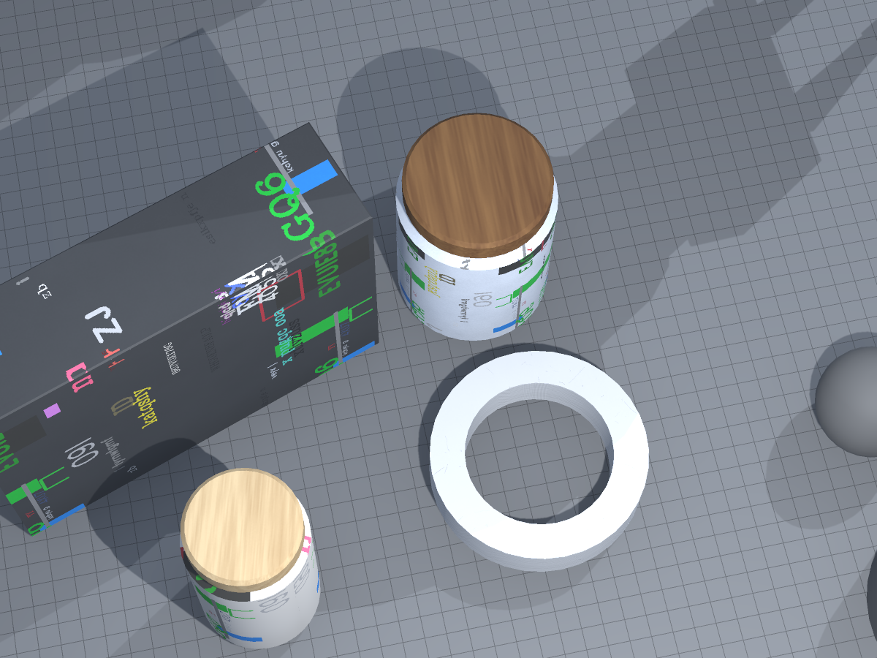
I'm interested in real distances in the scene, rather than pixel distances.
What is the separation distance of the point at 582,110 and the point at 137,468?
1.051ft

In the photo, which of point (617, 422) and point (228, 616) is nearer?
point (228, 616)

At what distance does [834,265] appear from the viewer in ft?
3.439

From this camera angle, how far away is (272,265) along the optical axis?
2.876 feet

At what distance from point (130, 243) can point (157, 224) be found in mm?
15

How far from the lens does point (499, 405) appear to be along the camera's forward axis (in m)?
1.010

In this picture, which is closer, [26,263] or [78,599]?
[78,599]

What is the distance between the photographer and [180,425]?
0.970m

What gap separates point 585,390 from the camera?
993mm

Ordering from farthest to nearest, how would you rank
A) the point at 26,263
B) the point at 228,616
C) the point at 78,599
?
the point at 26,263 > the point at 78,599 > the point at 228,616

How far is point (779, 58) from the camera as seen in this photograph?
1098 mm

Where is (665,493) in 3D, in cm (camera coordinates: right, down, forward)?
(11.7, 8.5, 99.7)

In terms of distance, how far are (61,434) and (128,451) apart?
0.067 m

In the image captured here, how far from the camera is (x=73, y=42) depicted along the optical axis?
109.8 cm

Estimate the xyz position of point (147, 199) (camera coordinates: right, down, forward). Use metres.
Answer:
(-0.160, -0.071, 1.060)

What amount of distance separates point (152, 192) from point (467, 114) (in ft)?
0.678

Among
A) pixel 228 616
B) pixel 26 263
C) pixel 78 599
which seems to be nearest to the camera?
pixel 228 616

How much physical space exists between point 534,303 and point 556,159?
9.8 centimetres

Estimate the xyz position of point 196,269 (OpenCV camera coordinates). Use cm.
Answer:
(-11.0, -2.7, 87.6)

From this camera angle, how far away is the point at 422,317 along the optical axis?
3.346ft

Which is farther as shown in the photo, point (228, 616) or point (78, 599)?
point (78, 599)

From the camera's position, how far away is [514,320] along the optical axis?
3.327 ft

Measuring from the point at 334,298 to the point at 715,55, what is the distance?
0.972 ft
